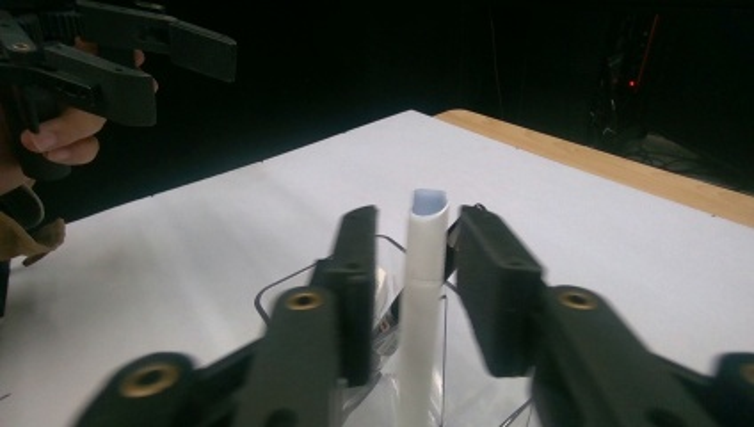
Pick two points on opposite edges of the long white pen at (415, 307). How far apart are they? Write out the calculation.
Real size ≈ 1.1 cm
Opposite edges: (400, 306), (437, 309)
Size in the image = √((437 − 400)² + (309 − 306)²) = 37 px
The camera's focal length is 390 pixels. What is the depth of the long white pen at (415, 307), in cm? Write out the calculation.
Distance from the camera = focal length × real size / size in the image = 390 × 1.1 / 37 = 11.6 cm
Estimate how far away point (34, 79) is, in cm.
16.0
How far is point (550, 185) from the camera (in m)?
0.388
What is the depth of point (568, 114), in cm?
150.4
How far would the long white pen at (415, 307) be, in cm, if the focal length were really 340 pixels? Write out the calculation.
Distance from the camera = focal length × real size / size in the image = 340 × 1.1 / 37 = 10.1 cm
